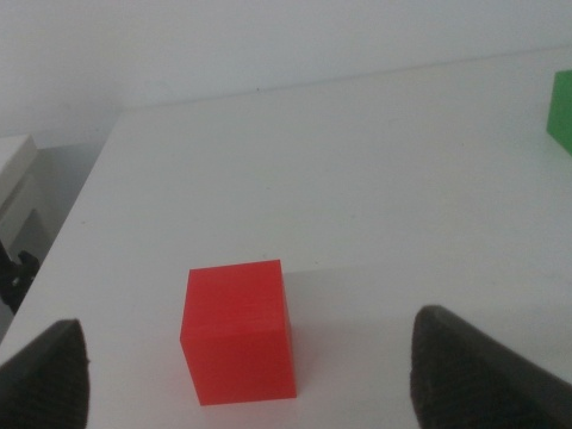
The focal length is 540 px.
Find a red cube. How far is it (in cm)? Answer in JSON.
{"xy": [237, 329], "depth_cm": 25.0}
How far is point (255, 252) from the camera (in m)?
0.379
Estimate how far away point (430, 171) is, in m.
0.429
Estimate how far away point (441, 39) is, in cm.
57.9
